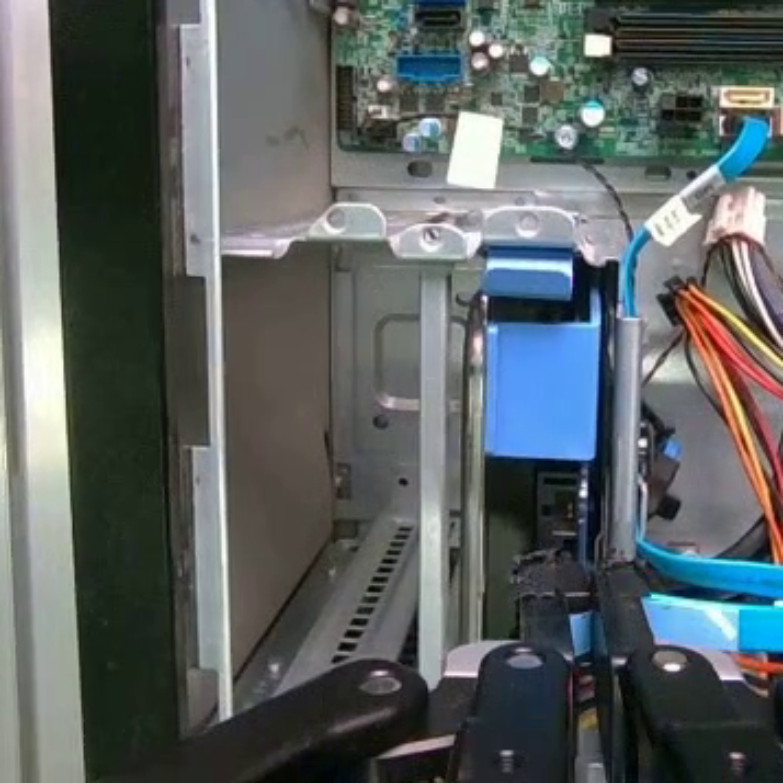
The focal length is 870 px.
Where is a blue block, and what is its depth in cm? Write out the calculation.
Position in the image: (542, 367)
Edges: (540, 460), (545, 324)
Span in the image = √((545 − 540)² + (460 − 324)²) = 136 px
True span ≈ 2.7 cm
Depth = focal length × true span / span in the image = 870 × 2.7 / 136 = 17.3 cm
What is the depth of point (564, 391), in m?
0.166
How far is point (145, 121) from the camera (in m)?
0.150
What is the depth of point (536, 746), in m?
0.089
